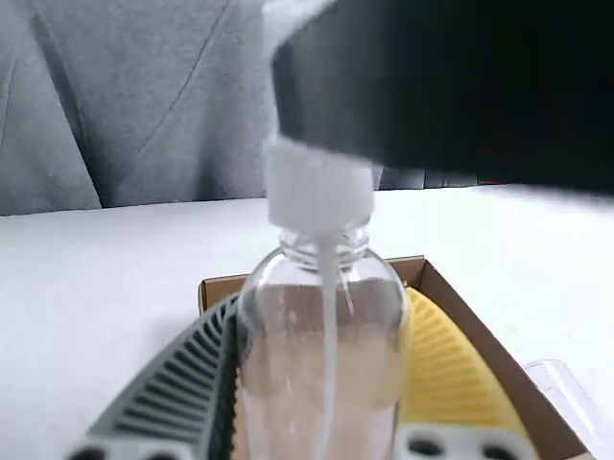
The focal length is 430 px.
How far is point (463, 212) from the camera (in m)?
0.476
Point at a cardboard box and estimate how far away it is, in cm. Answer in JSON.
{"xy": [554, 441], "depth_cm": 19.8}
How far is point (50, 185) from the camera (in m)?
0.410
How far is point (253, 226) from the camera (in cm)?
43.4
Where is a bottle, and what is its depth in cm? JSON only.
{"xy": [320, 316], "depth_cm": 9.5}
